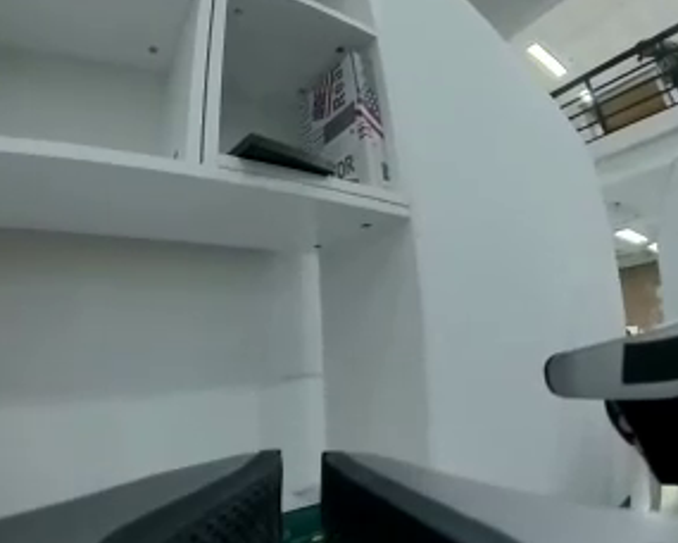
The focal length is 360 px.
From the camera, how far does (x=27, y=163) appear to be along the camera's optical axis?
0.250 m

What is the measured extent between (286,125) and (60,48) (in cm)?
44.8

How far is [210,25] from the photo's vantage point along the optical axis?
36.7 centimetres

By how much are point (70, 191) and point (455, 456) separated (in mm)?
924

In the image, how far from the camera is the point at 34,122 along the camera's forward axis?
43.0 cm

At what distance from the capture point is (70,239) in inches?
18.22

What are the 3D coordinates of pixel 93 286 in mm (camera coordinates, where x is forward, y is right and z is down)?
(474, -372, 24)

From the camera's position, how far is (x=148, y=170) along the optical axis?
0.304m

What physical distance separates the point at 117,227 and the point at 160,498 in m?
0.483

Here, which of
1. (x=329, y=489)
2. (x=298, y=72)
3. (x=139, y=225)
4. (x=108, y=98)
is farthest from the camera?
(x=298, y=72)

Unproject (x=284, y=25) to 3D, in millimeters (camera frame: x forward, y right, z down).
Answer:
(501, -80, -392)

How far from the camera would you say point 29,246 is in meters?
0.425

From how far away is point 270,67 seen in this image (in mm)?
595

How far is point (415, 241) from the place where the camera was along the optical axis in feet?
1.605

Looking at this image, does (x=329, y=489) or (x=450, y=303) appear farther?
(x=450, y=303)

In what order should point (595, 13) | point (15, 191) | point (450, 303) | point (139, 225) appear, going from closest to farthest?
point (15, 191)
point (139, 225)
point (450, 303)
point (595, 13)

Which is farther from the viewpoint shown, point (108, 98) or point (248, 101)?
point (248, 101)

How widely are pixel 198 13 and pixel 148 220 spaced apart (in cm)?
27.2

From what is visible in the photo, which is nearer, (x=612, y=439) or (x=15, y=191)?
(x=15, y=191)

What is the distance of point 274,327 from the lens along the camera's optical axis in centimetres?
64.0

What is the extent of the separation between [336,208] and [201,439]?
425 millimetres

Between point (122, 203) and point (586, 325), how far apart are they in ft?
5.604

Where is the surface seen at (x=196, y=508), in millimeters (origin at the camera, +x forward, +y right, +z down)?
(67, -31, 53)
